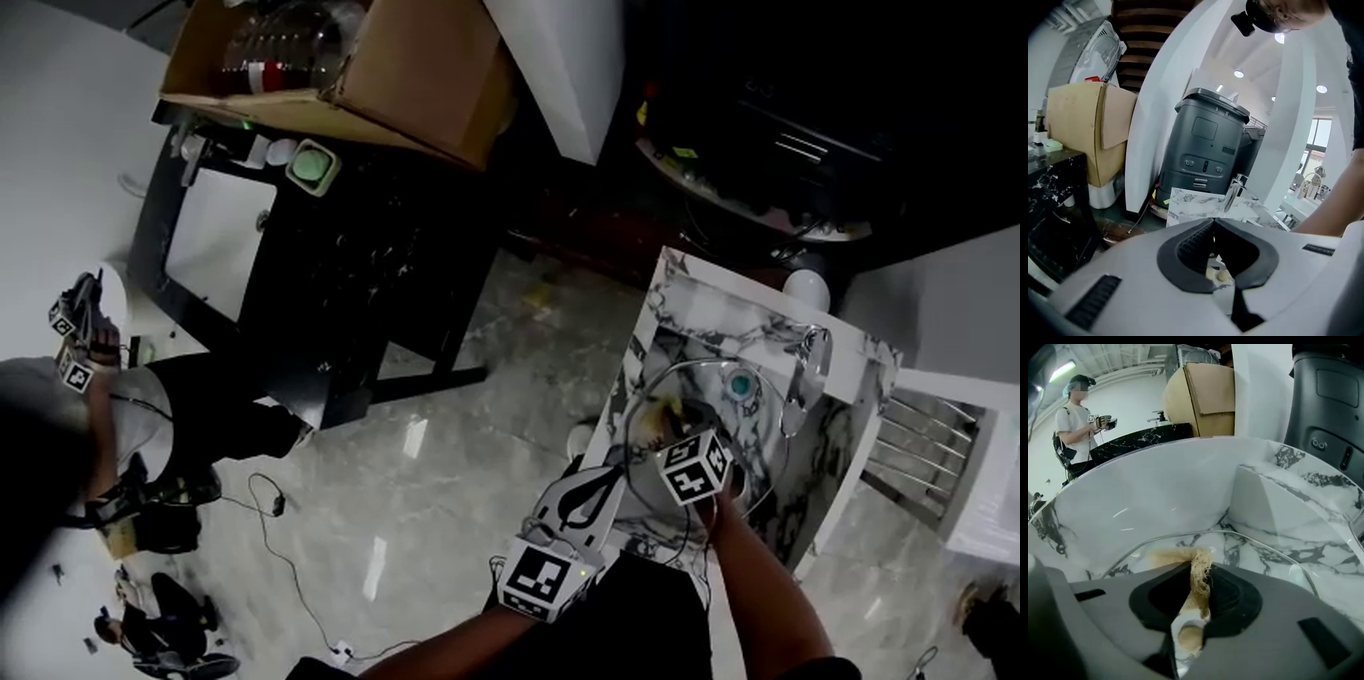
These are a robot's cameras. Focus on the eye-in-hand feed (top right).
<question>Q: distance between point [1220, 215] and the dark grey bin near [1207, 147]?</question>
<answer>The dark grey bin near [1207, 147] lies at a distance from point [1220, 215] of about 45.2 cm.</answer>
<question>Which of the two, the dark grey bin near [1207, 147] or point [1220, 215], is further from the camera?</question>
<answer>Between the dark grey bin near [1207, 147] and point [1220, 215], the one lying at greater depth is the dark grey bin near [1207, 147].</answer>
<question>What is the range offset of point [1186, 87] behind point [1208, 125]?</question>
<answer>Point [1186, 87] sits deeper in the scene than point [1208, 125], by 75.9 cm.</answer>
<question>Looking at this photo, what's the depth of point [1261, 157]?</question>
<answer>The estimated depth of point [1261, 157] from the camera is 60.2 cm.</answer>
